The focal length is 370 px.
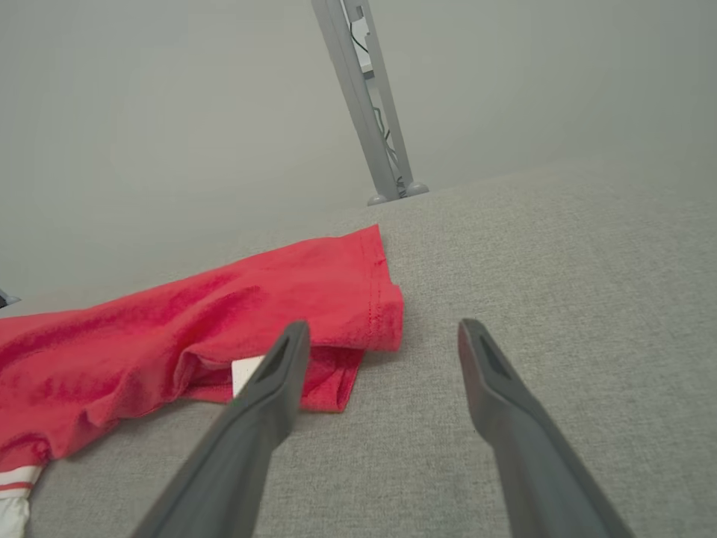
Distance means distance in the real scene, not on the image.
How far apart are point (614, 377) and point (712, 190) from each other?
0.179 m

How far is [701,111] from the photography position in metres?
0.492

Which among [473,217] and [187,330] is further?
[473,217]

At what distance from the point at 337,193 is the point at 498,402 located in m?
0.599

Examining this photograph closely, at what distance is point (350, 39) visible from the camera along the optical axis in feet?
1.657

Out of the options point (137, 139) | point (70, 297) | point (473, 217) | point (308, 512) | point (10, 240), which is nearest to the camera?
point (308, 512)

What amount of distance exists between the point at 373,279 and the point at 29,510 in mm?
229

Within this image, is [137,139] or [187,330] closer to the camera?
[187,330]

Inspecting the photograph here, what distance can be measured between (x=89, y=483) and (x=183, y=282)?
0.128m

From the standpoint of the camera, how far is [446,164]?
0.607 meters

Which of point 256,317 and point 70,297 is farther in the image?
point 70,297

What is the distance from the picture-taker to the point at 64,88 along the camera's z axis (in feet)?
1.893

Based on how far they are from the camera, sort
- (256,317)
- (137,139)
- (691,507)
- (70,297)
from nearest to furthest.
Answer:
(691,507), (256,317), (70,297), (137,139)

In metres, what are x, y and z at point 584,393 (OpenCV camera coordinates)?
(0.096, 0.053, 0.150)

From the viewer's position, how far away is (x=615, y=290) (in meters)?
0.186

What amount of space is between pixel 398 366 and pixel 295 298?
0.065m

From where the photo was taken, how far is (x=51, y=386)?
24.1 centimetres

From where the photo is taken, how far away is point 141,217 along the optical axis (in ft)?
2.375

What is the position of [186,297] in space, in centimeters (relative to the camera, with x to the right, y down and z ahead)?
(-11.9, 1.9, 26.1)

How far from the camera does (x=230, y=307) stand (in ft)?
0.663

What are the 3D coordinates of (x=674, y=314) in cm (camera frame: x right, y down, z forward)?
(15.1, 2.2, 16.4)

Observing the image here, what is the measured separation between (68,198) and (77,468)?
0.683 metres

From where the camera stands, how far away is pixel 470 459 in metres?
0.145
